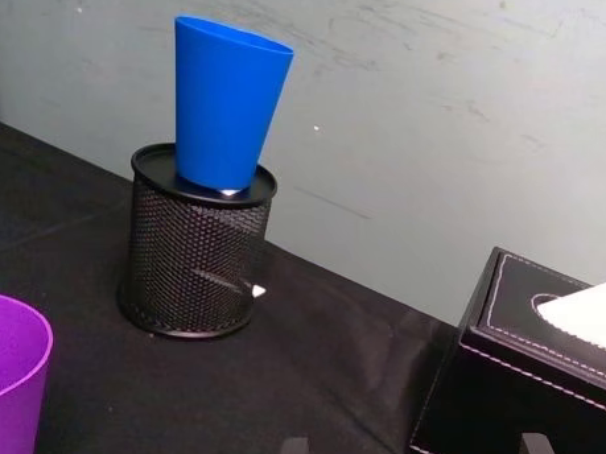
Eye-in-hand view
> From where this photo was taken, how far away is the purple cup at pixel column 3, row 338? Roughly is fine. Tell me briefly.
Its depth is about 19 cm.
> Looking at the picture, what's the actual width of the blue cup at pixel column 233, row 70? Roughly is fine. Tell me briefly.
Around 5 cm, I'd say.
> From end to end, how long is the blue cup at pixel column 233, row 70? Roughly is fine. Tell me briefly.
My estimate is 9 cm.
